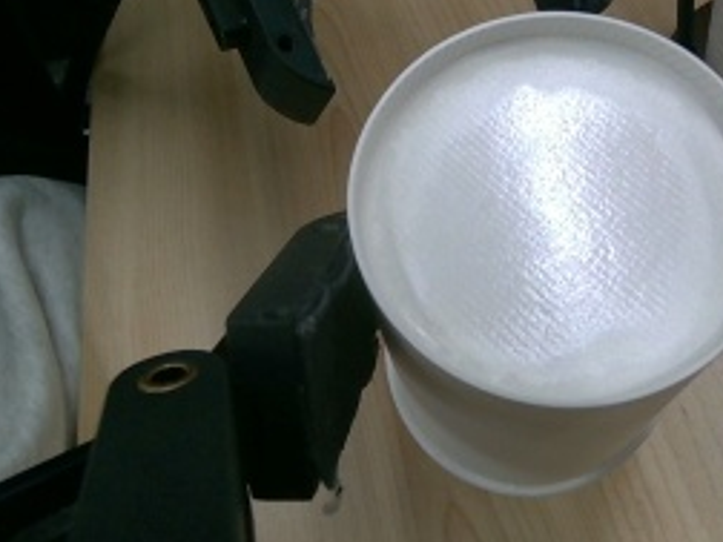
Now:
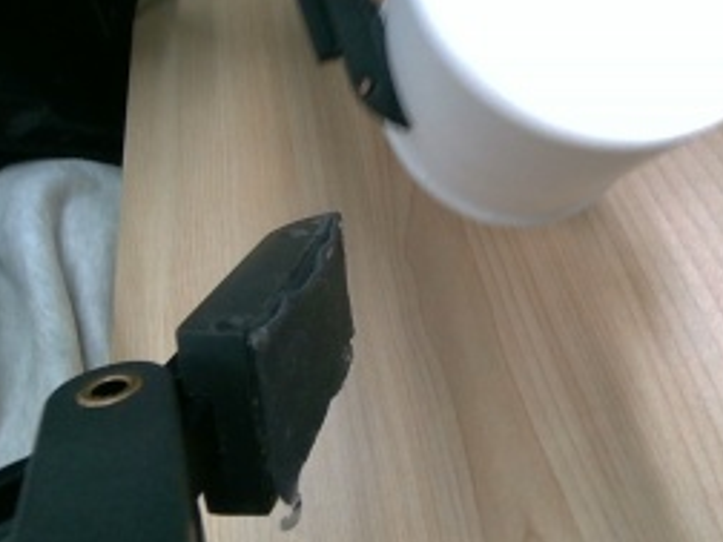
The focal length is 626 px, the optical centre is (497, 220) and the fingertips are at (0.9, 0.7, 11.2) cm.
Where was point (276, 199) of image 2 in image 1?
[233, 217]
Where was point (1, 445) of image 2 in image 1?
out of view
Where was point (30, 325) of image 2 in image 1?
[0, 322]
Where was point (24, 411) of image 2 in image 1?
[7, 393]
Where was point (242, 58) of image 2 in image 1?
[198, 106]
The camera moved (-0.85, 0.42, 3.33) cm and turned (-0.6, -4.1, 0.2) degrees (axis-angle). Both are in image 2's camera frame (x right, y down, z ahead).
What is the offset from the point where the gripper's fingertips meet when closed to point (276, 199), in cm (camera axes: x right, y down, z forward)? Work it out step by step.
In image 1: (233, 217)
Lens distortion: small
With the camera's turn undone = (233, 217) rotated by (0.6, 4.1, -0.2) degrees = (284, 211)
Disparity in y = 211 - 199 = 12 px
Pixels from centre = 211 - 220 = -9 px
Depth = (focal length * move down - pixels from centre * move ahead) / disparity = (626 * 0.42 - (-9) * 3.33) / 12 = (262.92 - (-29.97)) / 12 = 292.89 / 12 = 24.4 cm
Right of the camera = (x - centre x) * depth / focal length = (276 - 497) * 24.4 / 626 = -8.6 cm
Down from the camera = (y - centre y) * depth / focal length = (199 - 220) * 24.4 / 626 = -0.8 cm
Offset = (right, down, depth) - fingertips = (-8.6, -0.8, 24.4) - (0.9, 0.7, 11.2) = (-9.5, -1.5, 13.2) cm
Would closing now pinch that exact spot? no
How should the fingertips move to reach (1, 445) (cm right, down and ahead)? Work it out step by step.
In image 1: out of view, so can't triangulate
Depth by eye ≈ 19.1 cm
Right of the camera ≈ -15.3 cm
Down from the camera ≈ 7.0 cm
Offset = (right, down, depth) - fingertips = (-15.3, 7.0, 19.1) - (0.9, 0.7, 11.2) = (-16.2, 6.3, 7.9) cm
Would closing now pinch that exact spot? no
